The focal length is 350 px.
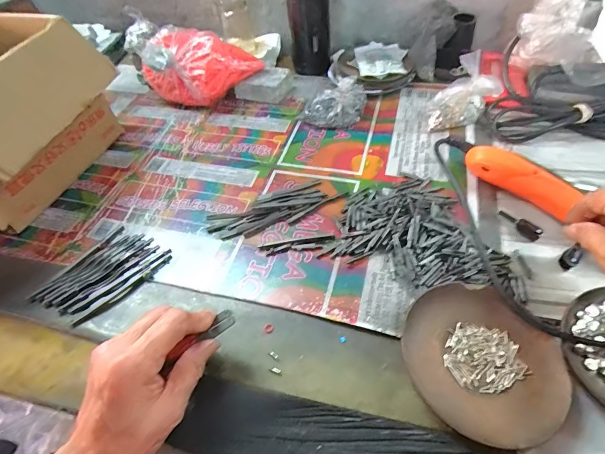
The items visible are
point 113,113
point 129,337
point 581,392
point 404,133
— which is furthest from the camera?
point 113,113

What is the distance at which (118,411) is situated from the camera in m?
0.200

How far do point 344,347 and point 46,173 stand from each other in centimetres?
38.1

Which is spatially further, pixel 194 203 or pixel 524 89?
pixel 524 89

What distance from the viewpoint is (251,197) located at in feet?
1.325

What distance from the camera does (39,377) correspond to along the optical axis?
28.0cm

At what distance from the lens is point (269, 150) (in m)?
0.458

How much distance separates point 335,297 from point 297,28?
1.424ft

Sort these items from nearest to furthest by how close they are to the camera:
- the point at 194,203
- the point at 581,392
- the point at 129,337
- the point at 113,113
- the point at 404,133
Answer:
the point at 129,337 → the point at 581,392 → the point at 194,203 → the point at 404,133 → the point at 113,113

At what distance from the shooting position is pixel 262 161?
44.8cm

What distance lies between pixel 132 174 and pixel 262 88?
228 mm

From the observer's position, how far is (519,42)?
50.4 centimetres

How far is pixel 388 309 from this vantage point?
0.981 feet

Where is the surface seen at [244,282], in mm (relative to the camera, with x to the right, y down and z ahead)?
(-55, 53, 328)

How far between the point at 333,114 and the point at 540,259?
0.964 ft

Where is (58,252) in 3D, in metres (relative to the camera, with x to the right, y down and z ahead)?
(-0.259, 0.027, 0.367)

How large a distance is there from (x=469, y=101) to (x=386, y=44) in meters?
0.186

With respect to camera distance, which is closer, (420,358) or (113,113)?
(420,358)

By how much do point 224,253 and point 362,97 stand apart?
0.290m

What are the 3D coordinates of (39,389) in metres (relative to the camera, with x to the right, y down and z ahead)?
(-0.208, 0.129, 0.273)

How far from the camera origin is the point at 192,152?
0.467 m

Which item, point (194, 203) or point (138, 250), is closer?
point (138, 250)

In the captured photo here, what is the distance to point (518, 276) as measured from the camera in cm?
31.4
